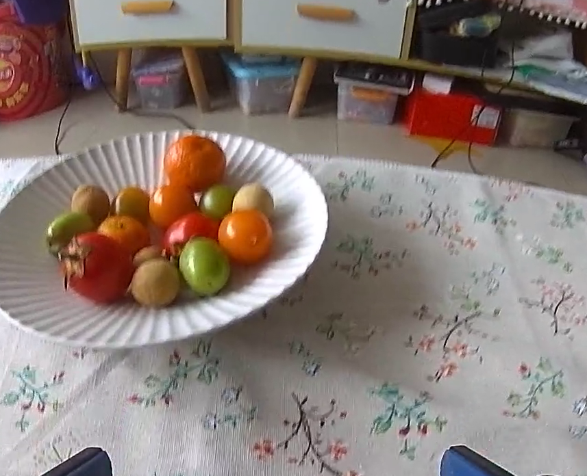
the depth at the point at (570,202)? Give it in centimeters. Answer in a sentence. Along the camera's viewing axis, the point at (570,202) is 41.7 centimeters out.
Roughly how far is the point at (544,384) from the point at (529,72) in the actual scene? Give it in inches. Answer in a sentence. The 3D distance between the point at (544,384) and the point at (529,72) comes to 40.2 inches.
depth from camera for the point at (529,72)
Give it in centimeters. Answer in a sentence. The point at (529,72) is at a depth of 106.1 centimeters.
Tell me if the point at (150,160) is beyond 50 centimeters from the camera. no
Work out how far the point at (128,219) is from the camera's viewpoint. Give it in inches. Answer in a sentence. Along the camera's viewing axis, the point at (128,219) is 11.7 inches out.
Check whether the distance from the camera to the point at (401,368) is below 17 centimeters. no
